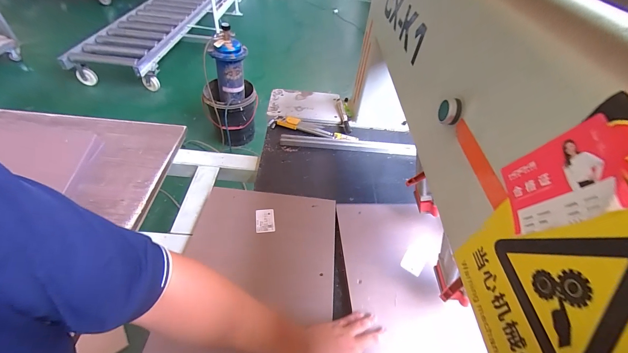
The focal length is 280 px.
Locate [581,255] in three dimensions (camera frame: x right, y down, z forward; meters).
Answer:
(0.158, 0.047, 0.163)

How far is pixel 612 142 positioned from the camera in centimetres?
15.2

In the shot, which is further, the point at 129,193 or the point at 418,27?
the point at 129,193

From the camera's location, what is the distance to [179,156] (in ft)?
2.581

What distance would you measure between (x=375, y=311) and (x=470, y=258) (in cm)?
30.3

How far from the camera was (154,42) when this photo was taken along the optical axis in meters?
2.166

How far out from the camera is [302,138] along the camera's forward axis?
33.25 inches

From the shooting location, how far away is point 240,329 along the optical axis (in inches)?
13.30

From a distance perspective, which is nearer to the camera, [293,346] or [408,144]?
[293,346]

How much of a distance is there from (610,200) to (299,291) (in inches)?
18.68

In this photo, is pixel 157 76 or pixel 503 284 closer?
pixel 503 284

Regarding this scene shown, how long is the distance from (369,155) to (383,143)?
6.5cm

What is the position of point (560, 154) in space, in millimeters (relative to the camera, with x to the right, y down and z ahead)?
(160, -14, 180)

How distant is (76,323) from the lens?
24.0 centimetres

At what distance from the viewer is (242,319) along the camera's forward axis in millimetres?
339

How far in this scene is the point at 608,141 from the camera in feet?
0.505

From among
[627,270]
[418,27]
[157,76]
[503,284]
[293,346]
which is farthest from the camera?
[157,76]

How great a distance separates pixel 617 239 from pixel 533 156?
0.241 ft

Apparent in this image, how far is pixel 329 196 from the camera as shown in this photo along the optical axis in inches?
27.97

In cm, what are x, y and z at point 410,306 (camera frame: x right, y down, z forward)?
(18.2, 24.7, 52.4)

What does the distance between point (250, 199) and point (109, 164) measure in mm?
388

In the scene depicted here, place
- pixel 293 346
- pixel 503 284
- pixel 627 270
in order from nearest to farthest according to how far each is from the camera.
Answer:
pixel 627 270
pixel 503 284
pixel 293 346

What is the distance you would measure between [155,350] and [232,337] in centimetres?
19.2
